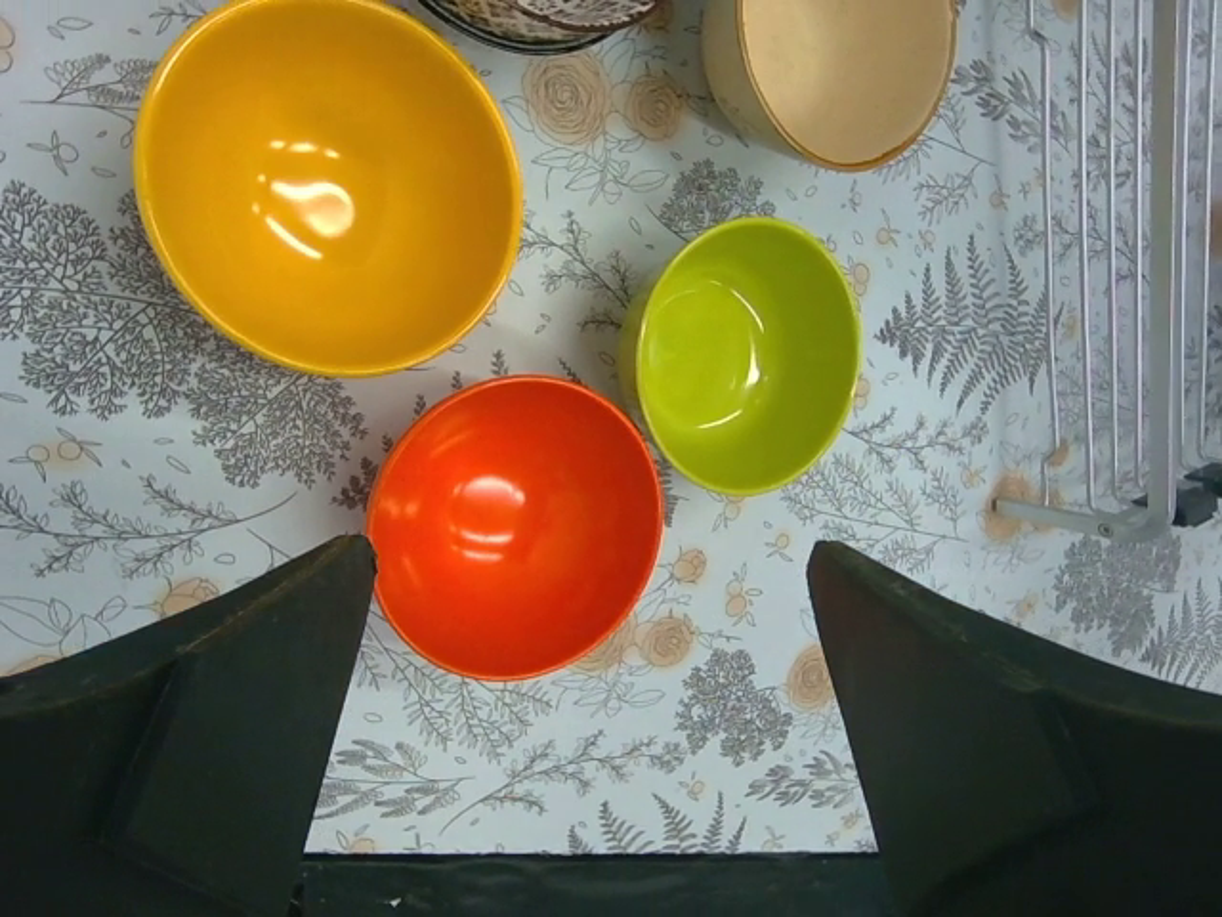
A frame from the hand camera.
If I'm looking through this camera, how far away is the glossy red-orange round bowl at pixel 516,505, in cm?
30.4

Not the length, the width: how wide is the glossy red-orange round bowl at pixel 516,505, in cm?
10.9

